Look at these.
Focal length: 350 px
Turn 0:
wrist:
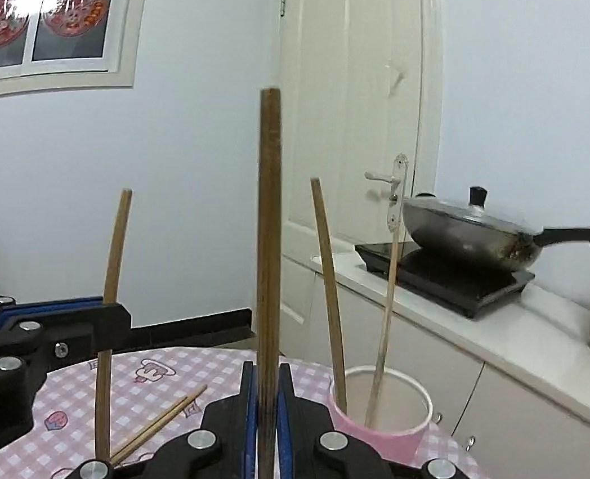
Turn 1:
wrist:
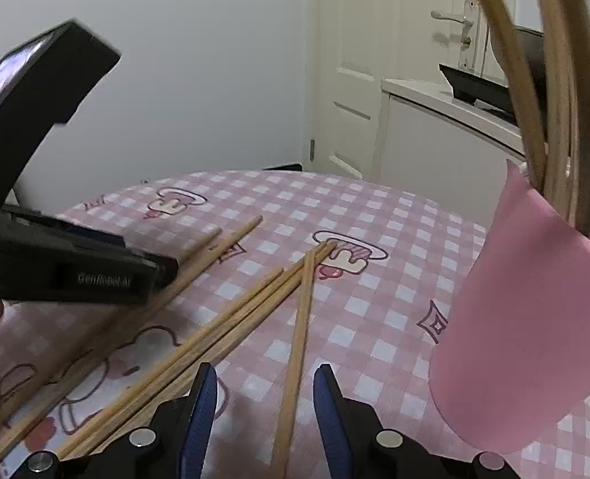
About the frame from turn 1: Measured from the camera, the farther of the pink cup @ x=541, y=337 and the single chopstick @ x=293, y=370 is the single chopstick.
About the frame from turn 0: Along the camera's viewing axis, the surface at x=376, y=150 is one hundred fifteen centimetres out.
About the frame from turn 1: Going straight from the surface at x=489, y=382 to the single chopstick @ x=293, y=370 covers nine centimetres.
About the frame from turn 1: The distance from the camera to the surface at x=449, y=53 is eighty-four centimetres.
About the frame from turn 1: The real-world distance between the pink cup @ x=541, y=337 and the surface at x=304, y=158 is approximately one hundred seventy-two centimetres.
